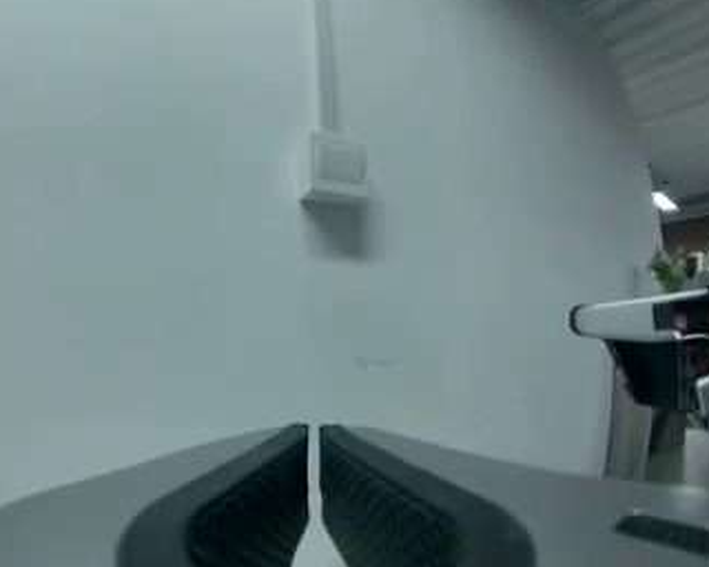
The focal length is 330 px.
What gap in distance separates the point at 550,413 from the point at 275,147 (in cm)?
81.9

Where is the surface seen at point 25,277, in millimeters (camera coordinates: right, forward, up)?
(-351, 258, 1)

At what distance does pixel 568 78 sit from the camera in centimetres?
102.3

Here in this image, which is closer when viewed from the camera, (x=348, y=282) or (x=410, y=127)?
(x=348, y=282)

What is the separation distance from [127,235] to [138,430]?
225mm

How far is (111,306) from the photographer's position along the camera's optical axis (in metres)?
0.309

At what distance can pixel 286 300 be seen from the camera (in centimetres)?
42.0

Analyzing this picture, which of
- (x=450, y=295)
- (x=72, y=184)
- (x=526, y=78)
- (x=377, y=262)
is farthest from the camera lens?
(x=526, y=78)

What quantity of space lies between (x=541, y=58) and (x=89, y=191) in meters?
1.280

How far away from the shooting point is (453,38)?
66.6cm

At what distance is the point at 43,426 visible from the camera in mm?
257

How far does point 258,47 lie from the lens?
16.42 inches

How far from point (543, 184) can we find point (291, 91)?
669 millimetres

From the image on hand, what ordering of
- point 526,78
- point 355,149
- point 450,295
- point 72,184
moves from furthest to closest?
1. point 526,78
2. point 450,295
3. point 355,149
4. point 72,184

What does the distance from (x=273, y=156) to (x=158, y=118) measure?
6.24 inches

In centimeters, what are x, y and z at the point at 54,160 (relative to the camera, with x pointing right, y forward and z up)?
(-33.9, 27.5, 14.1)

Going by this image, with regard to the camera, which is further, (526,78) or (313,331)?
(526,78)

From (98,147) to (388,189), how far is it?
414 mm

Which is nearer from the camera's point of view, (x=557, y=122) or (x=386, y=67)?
(x=386, y=67)

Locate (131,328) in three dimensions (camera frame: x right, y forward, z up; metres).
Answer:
(-0.244, 0.319, -0.054)

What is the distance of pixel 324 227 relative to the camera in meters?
0.455

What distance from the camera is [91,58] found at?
29.3 cm

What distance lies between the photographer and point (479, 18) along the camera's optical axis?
2.463 ft
